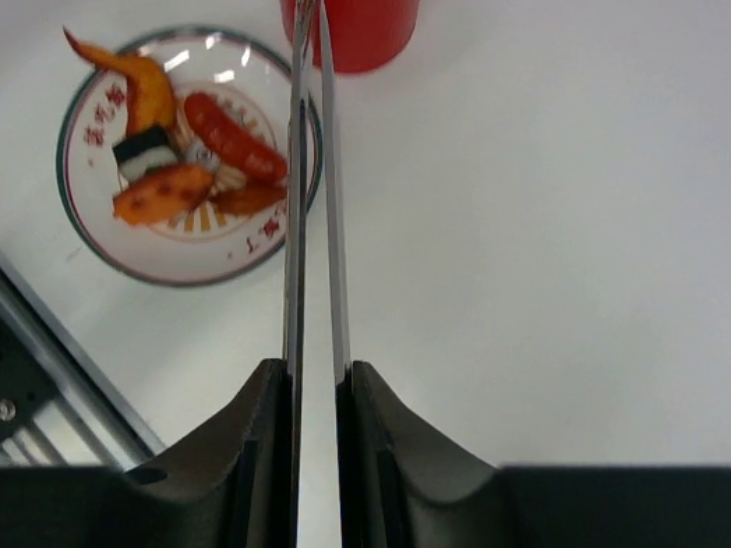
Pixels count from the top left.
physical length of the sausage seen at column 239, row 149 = 9.2 centimeters
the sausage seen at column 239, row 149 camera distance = 39.3 centimeters
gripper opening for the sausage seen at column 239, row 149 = 2.5 centimeters
